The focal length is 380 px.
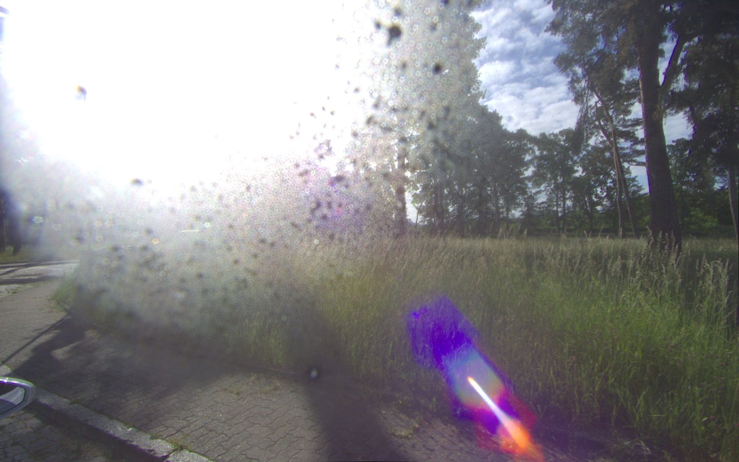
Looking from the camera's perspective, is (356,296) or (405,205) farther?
(405,205)

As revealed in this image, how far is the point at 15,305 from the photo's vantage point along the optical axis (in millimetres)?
8287

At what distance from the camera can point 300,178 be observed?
74.2 feet

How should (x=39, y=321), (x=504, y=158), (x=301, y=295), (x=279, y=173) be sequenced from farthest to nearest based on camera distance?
(x=504, y=158), (x=279, y=173), (x=39, y=321), (x=301, y=295)

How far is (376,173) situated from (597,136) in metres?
13.4

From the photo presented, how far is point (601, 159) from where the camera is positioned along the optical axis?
4753 cm

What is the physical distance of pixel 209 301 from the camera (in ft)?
18.8

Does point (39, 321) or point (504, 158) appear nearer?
point (39, 321)

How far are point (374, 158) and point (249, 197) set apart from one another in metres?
10.5

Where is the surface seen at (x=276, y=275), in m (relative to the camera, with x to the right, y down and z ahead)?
(-1.35, 0.52, 5.49)

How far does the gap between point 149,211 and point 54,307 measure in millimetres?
47519

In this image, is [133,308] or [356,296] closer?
[356,296]

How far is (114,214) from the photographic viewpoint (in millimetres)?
54172

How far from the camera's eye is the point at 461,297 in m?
4.30

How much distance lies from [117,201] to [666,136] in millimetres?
61883

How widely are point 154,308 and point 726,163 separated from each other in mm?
11190

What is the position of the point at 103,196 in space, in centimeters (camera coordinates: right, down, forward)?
(-3892, -578, 5524)

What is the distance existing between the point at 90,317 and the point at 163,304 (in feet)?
5.57

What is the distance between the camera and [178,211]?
47.9 m

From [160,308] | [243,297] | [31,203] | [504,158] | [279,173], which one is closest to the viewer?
[243,297]

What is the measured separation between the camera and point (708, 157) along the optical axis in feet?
27.0

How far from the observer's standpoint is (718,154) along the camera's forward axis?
26.4 feet

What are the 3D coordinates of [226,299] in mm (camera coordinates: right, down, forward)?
(-2051, 848, 5418)
